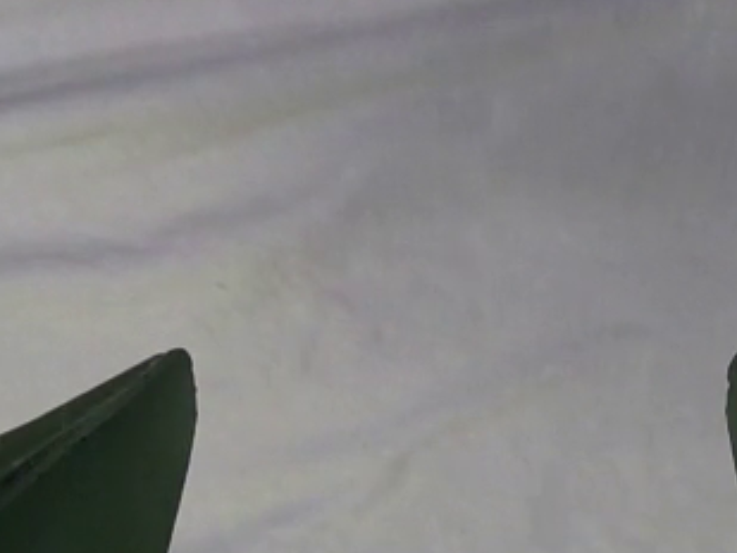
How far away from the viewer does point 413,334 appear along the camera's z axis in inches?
9.86

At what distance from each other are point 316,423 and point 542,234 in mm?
90

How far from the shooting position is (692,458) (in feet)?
0.803

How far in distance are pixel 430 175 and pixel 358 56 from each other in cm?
3.3

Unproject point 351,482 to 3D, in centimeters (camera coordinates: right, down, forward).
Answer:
(-0.4, 6.1, 27.9)

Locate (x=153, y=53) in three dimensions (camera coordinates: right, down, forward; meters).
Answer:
(-0.052, -0.054, 0.234)

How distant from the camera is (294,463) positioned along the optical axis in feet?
0.925

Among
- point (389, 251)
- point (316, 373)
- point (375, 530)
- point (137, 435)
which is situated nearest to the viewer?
point (137, 435)

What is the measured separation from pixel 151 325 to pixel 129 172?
0.046m

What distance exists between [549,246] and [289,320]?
0.075 metres

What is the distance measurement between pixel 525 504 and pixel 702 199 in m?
0.104

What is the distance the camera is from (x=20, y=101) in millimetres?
251

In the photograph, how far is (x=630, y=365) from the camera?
23.7 cm

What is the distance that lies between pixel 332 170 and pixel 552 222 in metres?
0.056

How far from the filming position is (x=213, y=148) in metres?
0.241

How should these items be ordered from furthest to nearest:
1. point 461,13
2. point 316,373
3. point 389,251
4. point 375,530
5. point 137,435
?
point 375,530, point 316,373, point 389,251, point 461,13, point 137,435

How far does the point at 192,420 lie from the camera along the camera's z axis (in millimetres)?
151

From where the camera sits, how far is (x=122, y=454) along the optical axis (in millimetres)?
121

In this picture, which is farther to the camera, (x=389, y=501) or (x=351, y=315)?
(x=389, y=501)

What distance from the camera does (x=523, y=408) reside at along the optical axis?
9.92 inches

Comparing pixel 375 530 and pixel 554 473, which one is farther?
pixel 375 530

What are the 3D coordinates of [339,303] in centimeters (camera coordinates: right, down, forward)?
(-0.7, 0.7, 25.2)

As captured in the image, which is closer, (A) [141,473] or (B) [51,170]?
(A) [141,473]
